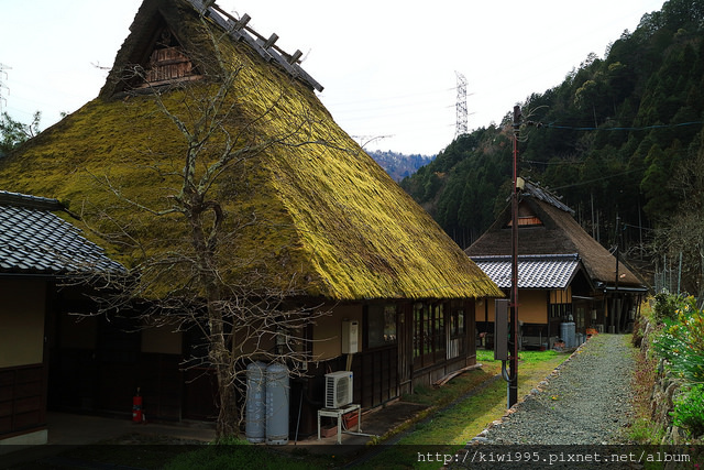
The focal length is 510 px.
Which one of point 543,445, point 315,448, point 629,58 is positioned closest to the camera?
point 543,445

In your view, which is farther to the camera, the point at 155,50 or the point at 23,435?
the point at 155,50

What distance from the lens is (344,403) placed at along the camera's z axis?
757 cm

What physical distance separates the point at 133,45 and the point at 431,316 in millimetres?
9036

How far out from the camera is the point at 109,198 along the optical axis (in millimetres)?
8656

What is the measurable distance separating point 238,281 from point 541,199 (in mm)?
21366

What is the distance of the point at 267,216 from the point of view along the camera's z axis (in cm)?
732

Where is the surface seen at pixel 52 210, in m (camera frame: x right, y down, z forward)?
(-5.03, -0.41, 8.52)

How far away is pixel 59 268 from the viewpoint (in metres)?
6.33

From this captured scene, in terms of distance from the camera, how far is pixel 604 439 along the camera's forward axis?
6.04m

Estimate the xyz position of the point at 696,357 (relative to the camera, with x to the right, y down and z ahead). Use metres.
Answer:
(3.23, 1.14, 4.76)

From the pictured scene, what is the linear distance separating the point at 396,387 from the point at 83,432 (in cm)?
572

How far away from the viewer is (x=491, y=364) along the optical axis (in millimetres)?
16547

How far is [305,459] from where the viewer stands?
6.48m

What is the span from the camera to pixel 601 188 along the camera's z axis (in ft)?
131

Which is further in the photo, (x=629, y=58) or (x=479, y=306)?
(x=629, y=58)

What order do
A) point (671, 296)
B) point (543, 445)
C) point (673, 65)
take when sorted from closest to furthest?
point (543, 445)
point (671, 296)
point (673, 65)

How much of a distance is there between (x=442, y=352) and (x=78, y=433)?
8664mm

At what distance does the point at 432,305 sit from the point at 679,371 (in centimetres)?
734

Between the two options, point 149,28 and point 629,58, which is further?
point 629,58

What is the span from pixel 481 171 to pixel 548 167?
19.7 feet

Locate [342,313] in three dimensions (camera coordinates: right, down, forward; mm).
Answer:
(-153, 1279, 8320)

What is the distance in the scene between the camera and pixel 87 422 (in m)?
8.16
